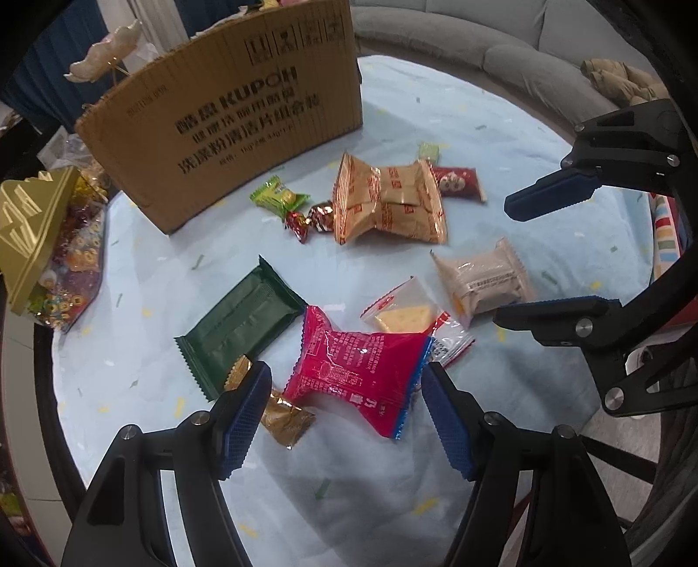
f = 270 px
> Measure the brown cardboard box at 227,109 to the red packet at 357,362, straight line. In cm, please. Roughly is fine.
20 cm.
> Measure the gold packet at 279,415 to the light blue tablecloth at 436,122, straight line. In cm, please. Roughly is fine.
31 cm.
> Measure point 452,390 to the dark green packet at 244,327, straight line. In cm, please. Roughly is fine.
13 cm.
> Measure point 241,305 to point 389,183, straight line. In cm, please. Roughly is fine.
12 cm.
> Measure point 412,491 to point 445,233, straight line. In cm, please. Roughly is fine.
17 cm.
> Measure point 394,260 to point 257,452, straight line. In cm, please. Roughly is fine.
15 cm.
